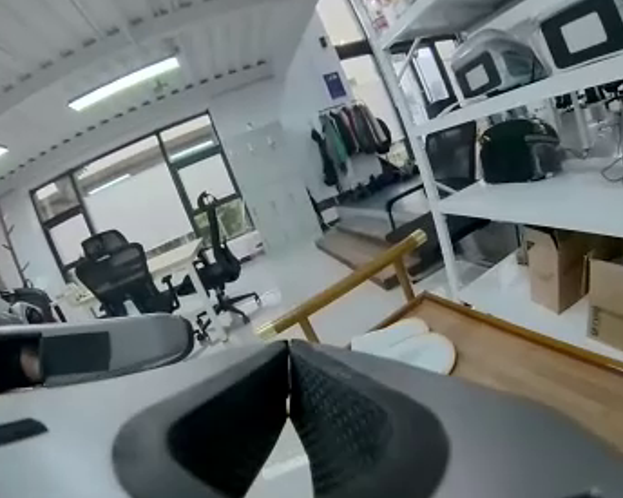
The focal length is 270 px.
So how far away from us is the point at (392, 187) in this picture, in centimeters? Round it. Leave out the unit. 403
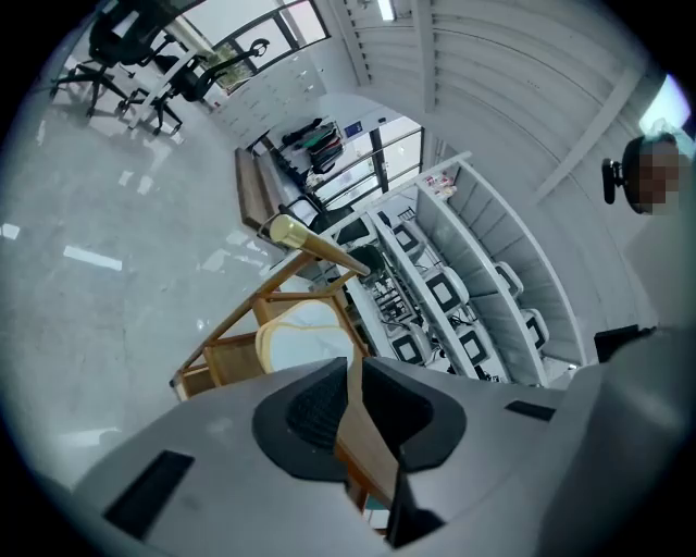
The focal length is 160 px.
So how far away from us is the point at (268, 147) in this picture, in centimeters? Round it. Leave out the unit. 264
